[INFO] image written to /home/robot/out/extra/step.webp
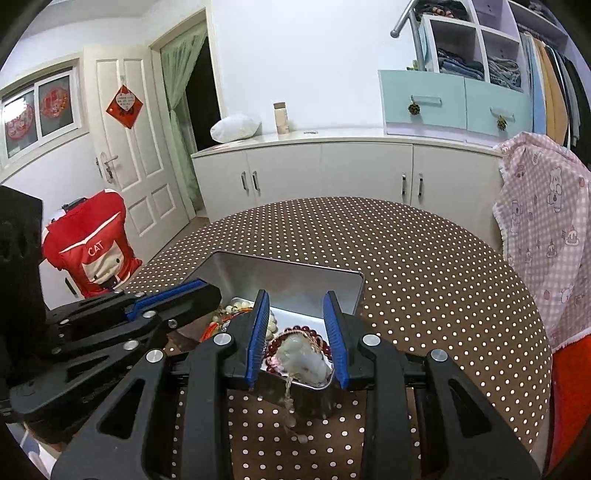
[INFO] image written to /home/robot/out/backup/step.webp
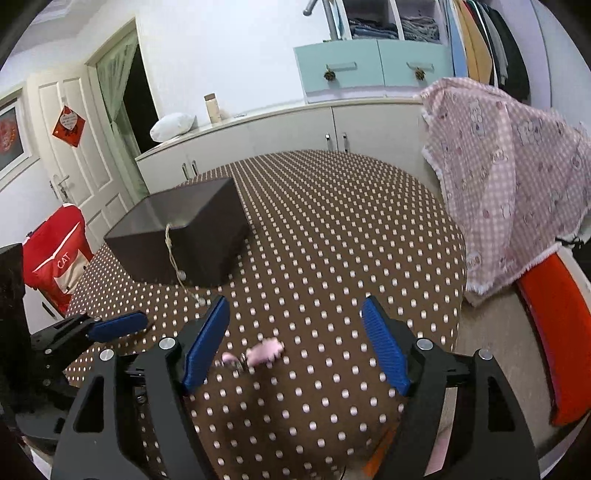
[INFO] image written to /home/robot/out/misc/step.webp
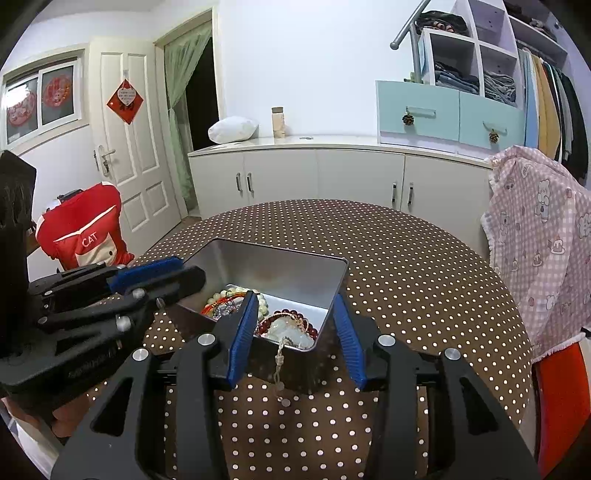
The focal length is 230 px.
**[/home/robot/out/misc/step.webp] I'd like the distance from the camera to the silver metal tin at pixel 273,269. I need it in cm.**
around 21.7 cm

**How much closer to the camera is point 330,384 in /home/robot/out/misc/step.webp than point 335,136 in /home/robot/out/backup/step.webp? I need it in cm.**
73.4 cm

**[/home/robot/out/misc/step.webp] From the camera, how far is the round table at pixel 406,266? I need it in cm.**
around 26.6 cm

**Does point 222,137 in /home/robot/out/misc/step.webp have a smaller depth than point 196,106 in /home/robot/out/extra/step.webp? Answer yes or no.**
yes

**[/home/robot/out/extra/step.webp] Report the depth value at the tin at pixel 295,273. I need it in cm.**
around 18.4 cm

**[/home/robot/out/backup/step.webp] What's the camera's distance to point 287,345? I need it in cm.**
around 13.9 cm

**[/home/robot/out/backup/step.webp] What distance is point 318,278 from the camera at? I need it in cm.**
around 17.9 cm

